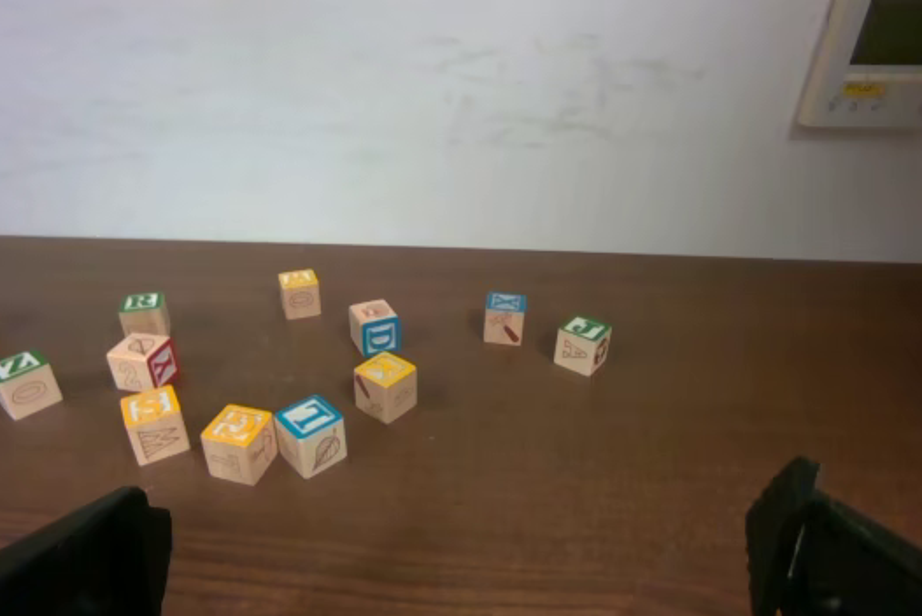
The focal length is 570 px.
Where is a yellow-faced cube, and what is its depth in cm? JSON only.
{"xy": [384, 374], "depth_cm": 37.3}
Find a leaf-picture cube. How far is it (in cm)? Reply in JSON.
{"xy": [142, 357], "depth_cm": 38.8}
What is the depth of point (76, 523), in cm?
7.5
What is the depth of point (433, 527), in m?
0.304
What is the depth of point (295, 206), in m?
0.623
